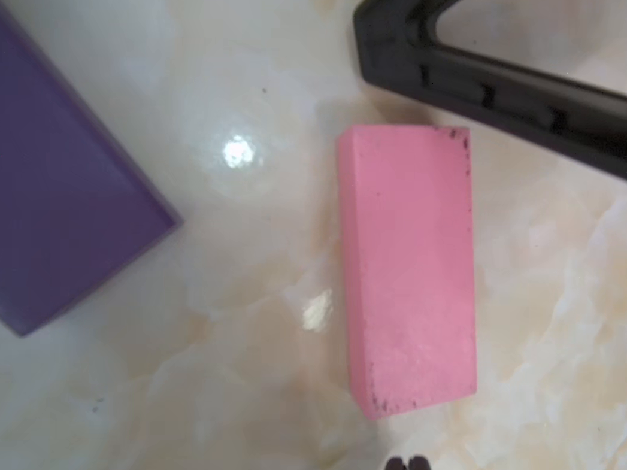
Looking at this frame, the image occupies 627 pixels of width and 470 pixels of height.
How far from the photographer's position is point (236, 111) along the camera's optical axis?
9.4 cm

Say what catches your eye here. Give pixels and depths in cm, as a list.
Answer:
- pink block (408, 271): 8.7 cm

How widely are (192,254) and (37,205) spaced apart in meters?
0.03

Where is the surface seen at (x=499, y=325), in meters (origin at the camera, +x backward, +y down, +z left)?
(-0.107, 0.024, -0.054)

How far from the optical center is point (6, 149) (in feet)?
0.25

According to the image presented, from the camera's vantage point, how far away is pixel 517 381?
10.8 centimetres

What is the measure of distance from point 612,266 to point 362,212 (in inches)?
3.61

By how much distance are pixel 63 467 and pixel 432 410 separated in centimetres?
8.1

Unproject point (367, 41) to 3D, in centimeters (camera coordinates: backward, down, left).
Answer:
(-9.0, -4.0, -1.3)

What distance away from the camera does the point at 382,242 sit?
0.09 metres

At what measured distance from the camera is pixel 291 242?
9.7cm

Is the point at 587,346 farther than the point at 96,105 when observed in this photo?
Yes

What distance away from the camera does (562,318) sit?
11.0 cm

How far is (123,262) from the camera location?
0.08 m

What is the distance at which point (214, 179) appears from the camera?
0.09 metres

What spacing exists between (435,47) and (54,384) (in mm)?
98
